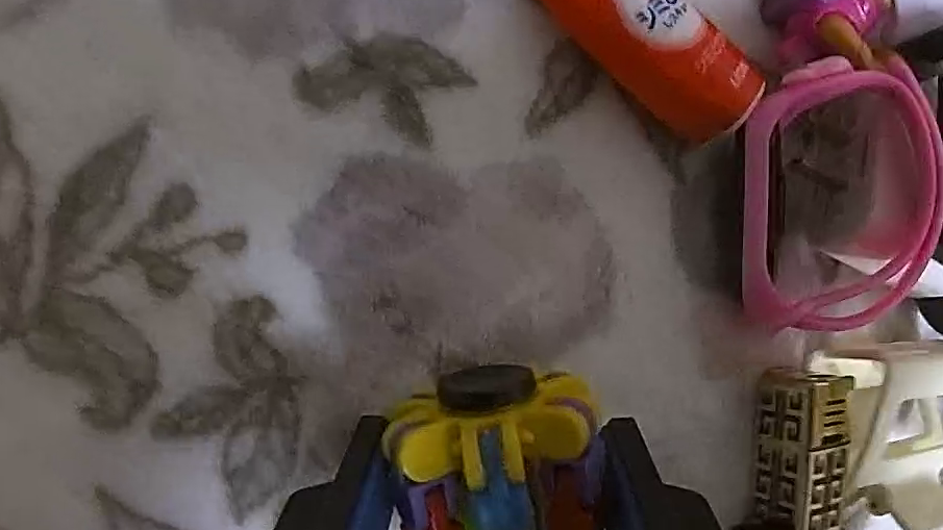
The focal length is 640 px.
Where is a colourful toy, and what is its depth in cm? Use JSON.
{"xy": [498, 460], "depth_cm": 9.7}
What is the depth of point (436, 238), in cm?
12.7
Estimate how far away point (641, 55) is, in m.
0.121
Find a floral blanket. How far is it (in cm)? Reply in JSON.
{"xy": [104, 117], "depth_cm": 11.2}
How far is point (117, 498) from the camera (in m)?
0.109
